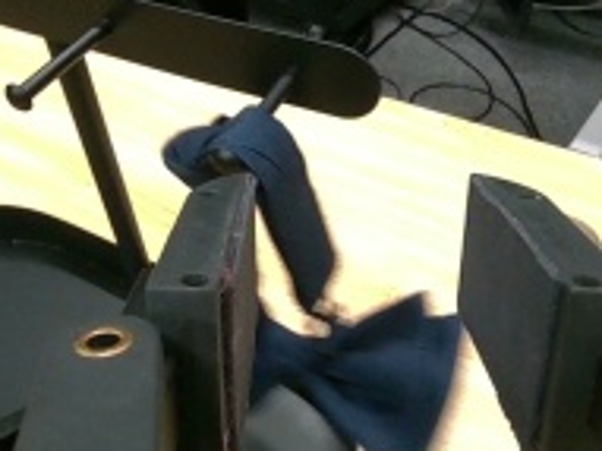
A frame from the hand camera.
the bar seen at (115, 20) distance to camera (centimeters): 21.1
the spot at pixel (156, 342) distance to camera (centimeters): 7.1
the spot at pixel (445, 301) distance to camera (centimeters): 35.6
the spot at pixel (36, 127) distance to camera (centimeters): 49.5
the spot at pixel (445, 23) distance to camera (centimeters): 178.7
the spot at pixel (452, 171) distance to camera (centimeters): 42.9
